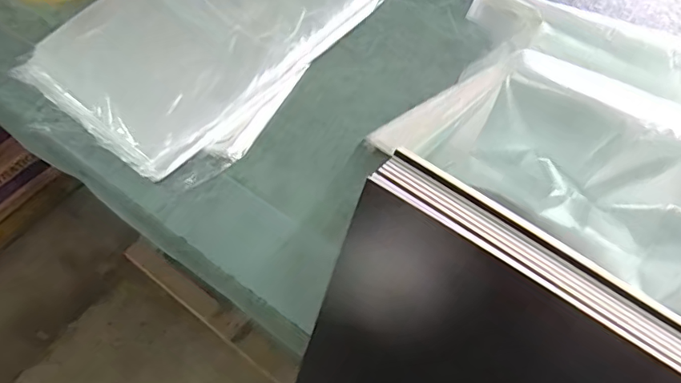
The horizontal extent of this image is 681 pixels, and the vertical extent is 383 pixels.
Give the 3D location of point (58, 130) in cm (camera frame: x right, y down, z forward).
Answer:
(-25.9, -5.6, 48.0)

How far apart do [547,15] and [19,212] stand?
141.3cm

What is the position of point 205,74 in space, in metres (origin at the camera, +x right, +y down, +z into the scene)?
(-0.128, -0.111, 0.497)

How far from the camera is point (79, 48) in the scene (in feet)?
1.750

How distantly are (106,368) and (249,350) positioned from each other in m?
0.462

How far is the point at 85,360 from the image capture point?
1270 mm

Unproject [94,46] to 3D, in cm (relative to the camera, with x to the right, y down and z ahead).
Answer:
(-25.0, -14.7, 53.1)

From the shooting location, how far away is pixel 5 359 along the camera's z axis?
1325 mm

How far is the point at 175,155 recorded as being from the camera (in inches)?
18.02

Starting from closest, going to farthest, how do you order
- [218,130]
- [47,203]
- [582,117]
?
[582,117] → [218,130] → [47,203]

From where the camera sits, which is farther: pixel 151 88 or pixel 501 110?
pixel 151 88

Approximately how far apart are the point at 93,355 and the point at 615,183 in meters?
1.272

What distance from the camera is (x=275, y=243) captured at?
0.424 m

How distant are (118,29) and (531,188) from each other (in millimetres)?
432

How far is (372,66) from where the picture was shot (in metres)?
0.530

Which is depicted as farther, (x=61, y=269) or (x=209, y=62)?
(x=61, y=269)

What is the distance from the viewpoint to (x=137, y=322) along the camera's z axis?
129.3cm

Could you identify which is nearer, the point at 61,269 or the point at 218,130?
the point at 218,130

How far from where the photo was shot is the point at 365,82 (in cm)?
52.1

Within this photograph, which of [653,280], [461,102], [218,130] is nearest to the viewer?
[653,280]

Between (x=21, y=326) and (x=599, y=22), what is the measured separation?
1442 mm

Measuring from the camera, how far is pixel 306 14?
1.794 feet

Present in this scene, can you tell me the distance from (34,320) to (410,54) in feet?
4.070
